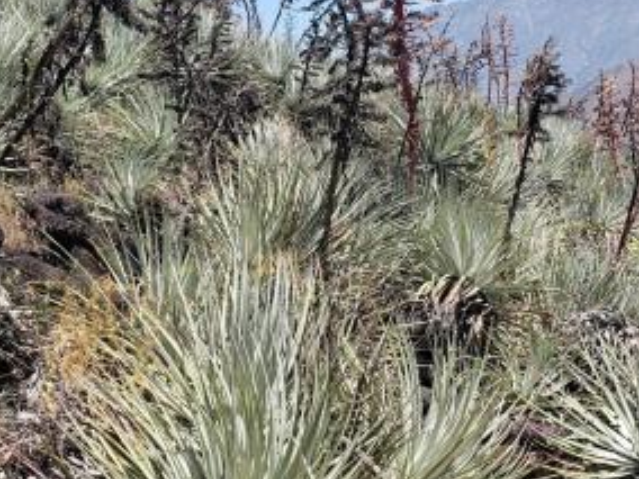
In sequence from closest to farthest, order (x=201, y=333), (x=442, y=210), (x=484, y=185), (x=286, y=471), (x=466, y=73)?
(x=286, y=471) → (x=201, y=333) → (x=442, y=210) → (x=484, y=185) → (x=466, y=73)

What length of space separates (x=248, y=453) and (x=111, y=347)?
1.13 m

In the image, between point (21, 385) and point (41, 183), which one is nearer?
point (21, 385)

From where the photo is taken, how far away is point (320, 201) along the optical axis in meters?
5.65

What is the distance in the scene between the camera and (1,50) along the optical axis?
23.9 feet

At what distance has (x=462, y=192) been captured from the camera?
7537 mm

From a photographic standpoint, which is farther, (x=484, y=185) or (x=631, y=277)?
(x=484, y=185)

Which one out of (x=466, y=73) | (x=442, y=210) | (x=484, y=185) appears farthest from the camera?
(x=466, y=73)

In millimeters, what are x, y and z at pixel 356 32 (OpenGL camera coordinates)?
(207, 1154, -4723)

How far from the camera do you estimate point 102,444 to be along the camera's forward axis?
10.6 feet

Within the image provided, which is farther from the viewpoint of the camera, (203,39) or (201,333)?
(203,39)

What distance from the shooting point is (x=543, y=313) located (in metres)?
5.85

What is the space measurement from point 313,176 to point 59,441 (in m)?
2.83

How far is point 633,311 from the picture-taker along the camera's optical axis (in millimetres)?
6196

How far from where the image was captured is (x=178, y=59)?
702 centimetres

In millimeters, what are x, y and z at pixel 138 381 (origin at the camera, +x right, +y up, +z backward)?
(-753, -582, -3648)

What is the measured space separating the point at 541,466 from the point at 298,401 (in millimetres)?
2121

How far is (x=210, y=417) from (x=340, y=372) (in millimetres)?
587

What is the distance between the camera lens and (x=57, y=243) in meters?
5.23

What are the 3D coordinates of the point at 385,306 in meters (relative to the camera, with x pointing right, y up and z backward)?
(0.39, -0.39, -5.18)

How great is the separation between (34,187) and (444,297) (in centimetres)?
307

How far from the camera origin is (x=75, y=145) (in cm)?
699

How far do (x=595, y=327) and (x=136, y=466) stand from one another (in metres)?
3.47
